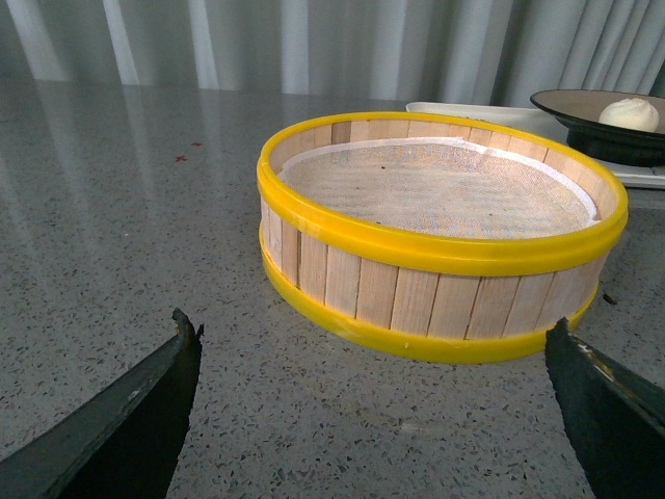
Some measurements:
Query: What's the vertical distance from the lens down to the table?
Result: 5.9 inches
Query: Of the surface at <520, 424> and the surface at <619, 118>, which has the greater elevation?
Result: the surface at <619, 118>
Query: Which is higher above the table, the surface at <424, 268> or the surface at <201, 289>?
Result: the surface at <424, 268>
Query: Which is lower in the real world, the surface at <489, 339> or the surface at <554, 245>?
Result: the surface at <489, 339>
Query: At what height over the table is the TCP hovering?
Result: 3.1 inches
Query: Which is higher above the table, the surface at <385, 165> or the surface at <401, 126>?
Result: the surface at <401, 126>
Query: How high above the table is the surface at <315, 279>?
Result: 1.1 inches
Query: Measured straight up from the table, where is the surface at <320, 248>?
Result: 1.9 inches
